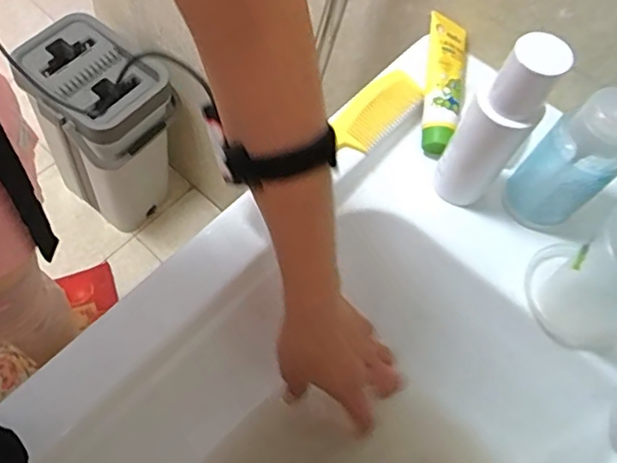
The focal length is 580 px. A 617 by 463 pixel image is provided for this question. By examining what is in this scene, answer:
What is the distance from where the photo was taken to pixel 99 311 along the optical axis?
1.19 metres

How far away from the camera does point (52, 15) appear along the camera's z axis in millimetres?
1539

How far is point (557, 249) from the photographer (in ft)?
1.84

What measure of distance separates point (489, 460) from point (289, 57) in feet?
1.42

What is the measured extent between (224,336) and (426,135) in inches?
10.72

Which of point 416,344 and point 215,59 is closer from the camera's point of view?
point 215,59

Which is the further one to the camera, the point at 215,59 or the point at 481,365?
the point at 481,365

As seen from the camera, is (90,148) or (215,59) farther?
(90,148)

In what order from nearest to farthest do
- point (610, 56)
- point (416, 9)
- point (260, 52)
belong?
point (260, 52) → point (610, 56) → point (416, 9)

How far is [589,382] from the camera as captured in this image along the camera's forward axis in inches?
20.98

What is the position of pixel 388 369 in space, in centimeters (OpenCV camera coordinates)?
(6.5, 11.7, 52.1)

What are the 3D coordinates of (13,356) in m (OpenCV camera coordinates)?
(-0.593, 0.247, 1.121)

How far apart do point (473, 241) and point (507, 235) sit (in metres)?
0.03

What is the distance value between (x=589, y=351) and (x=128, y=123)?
799mm

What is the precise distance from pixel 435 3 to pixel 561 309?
1.079 ft

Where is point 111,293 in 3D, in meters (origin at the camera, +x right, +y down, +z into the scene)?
(-0.429, 0.131, 1.224)

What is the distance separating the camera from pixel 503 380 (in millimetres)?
569

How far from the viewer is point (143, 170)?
1.20 meters

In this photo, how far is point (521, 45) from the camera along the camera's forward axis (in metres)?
0.42

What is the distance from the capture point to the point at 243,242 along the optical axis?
489 mm

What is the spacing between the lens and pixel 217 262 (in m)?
0.48

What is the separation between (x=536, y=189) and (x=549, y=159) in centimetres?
3.7

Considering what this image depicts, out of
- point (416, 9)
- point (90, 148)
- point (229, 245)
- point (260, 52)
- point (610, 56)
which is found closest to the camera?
point (260, 52)
